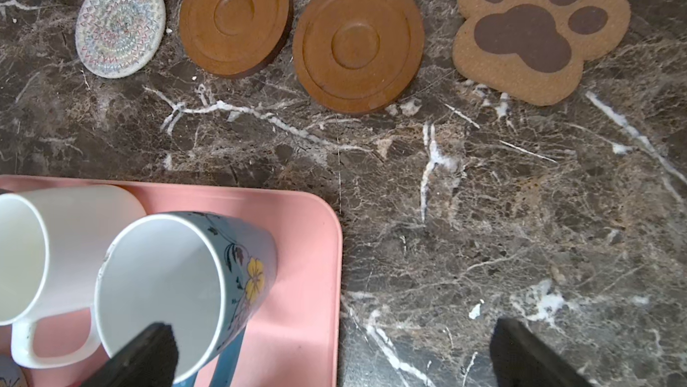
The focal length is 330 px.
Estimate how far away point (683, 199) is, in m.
0.22
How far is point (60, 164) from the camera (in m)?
0.34
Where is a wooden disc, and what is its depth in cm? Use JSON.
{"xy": [358, 34], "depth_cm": 27.7}
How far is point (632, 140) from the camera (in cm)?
22.9
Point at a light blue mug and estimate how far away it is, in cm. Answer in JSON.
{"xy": [190, 266], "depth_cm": 24.4}
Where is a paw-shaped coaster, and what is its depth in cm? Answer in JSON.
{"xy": [544, 11], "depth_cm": 24.7}
